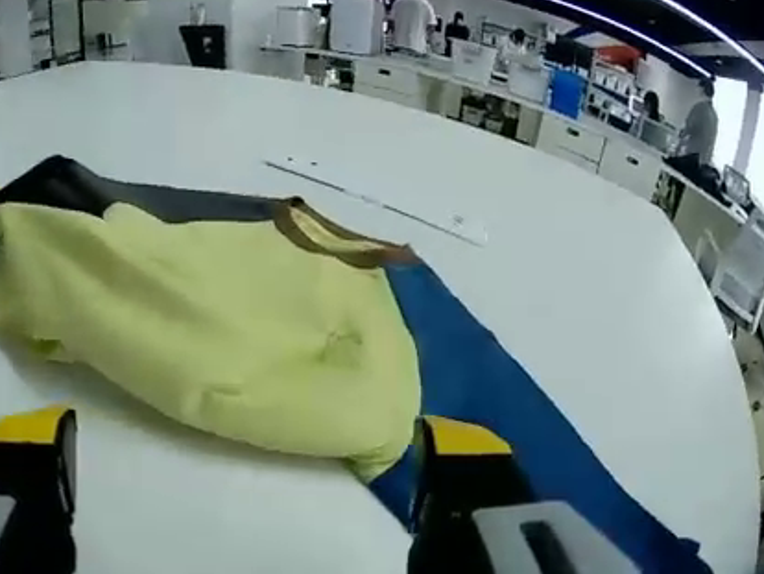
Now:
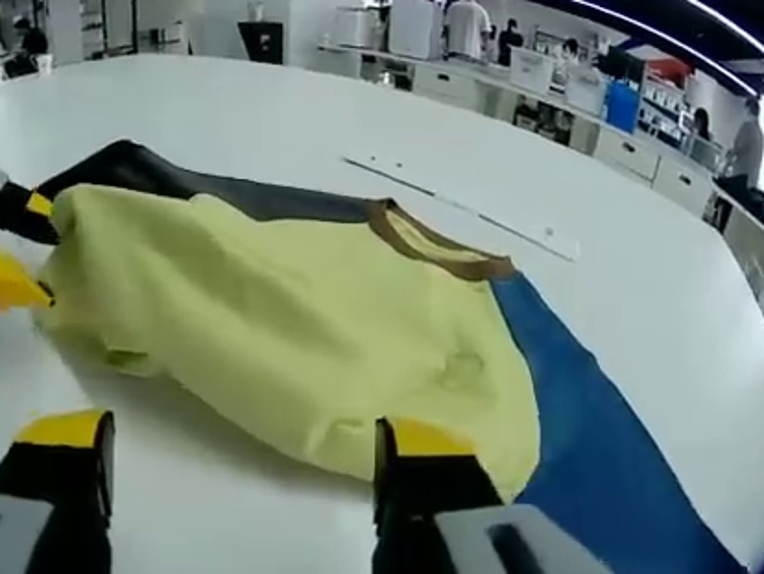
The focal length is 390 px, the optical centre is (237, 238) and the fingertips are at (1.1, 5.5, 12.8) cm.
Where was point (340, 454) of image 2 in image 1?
[217, 418]
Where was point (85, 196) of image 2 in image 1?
[11, 213]
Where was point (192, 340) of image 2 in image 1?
[101, 330]
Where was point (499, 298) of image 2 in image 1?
[393, 283]
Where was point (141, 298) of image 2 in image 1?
[54, 295]
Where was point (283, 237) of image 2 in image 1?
[189, 237]
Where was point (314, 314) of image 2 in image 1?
[211, 306]
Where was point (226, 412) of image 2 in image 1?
[130, 388]
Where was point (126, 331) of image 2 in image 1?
[46, 323]
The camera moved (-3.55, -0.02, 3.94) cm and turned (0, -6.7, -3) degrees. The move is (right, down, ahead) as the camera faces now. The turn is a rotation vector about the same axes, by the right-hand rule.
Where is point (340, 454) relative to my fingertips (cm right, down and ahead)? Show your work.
In image 1: (217, 418)
Lens distortion: too large to triangulate
Estimated depth ~ 13.6 cm
Right of the camera ~ 4.1 cm
Down from the camera ~ 8.7 cm
From the fingertips = (right, down, depth) - fingertips = (4.1, 8.7, 13.6) - (1.1, 5.5, 12.8) = (3.0, 3.2, 0.8) cm
Between the fingers? no
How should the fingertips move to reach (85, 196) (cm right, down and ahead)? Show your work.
In image 1: (11, 213)
Lens distortion: too large to triangulate
Estimated depth ~ 20.1 cm
Right of the camera ~ -8.3 cm
Down from the camera ~ -2.3 cm
From the fingertips = (right, down, depth) - fingertips = (-8.3, -2.3, 20.1) - (1.1, 5.5, 12.8) = (-9.4, -7.8, 7.3) cm
Between the fingers? no
